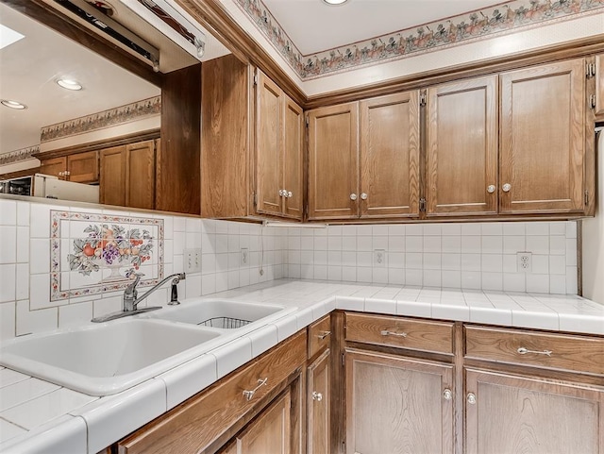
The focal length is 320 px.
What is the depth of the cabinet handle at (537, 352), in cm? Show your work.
Opposite edges: (517, 350), (552, 352)
Actual size ≈ 14.6 cm
Size in the image = √((552 − 517)² + (352 − 350)²) = 35 px
Depth = focal length × actual size ÷ size in the image = 320 × 14.6 ÷ 35 = 133.5 cm
